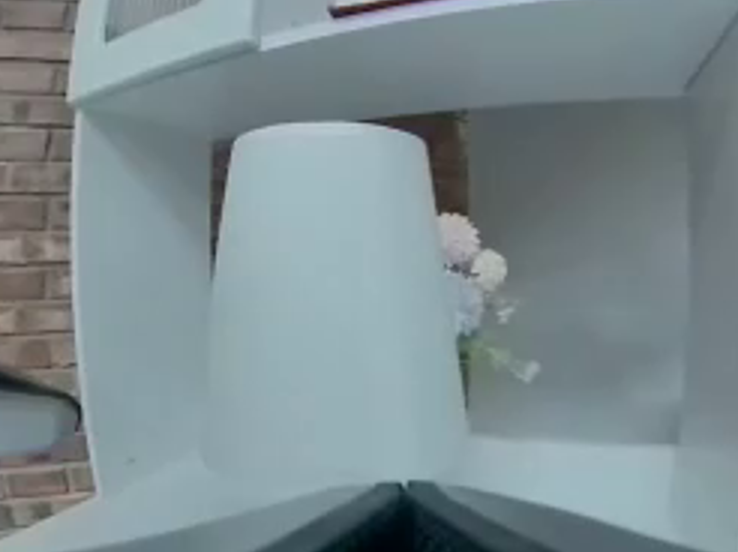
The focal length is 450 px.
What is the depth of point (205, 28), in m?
0.37
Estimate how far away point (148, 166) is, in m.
0.56
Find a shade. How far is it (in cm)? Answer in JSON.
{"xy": [325, 301], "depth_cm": 18.8}
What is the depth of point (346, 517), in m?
0.09
